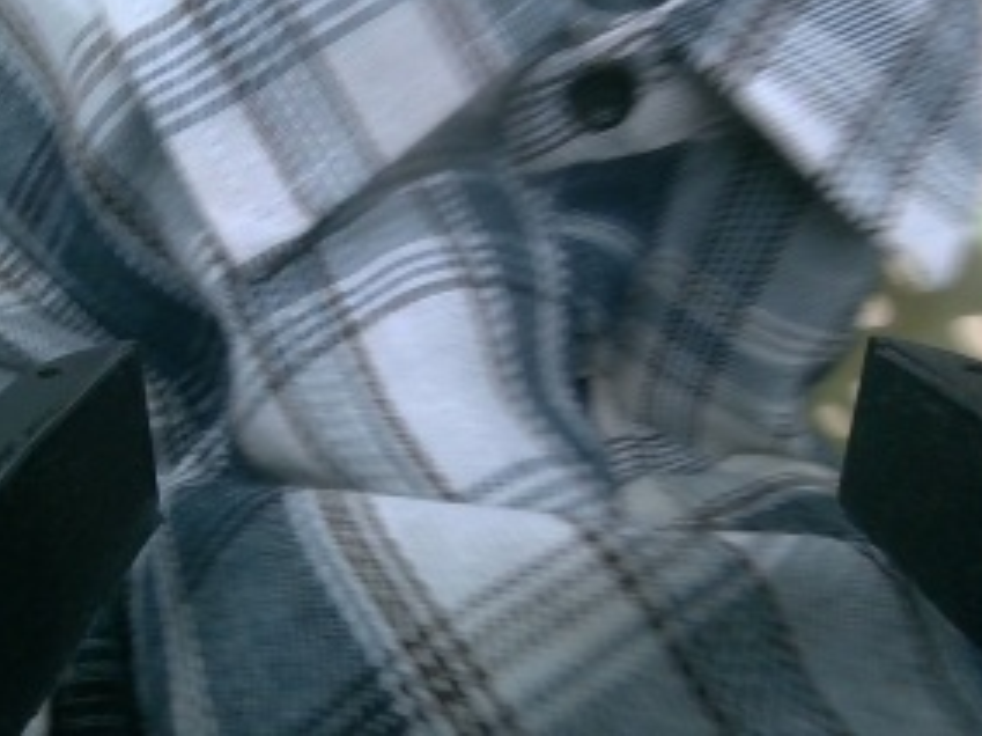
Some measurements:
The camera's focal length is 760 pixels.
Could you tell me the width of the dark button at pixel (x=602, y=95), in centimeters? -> 1.0 cm
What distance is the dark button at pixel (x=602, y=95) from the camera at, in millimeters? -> 114 mm
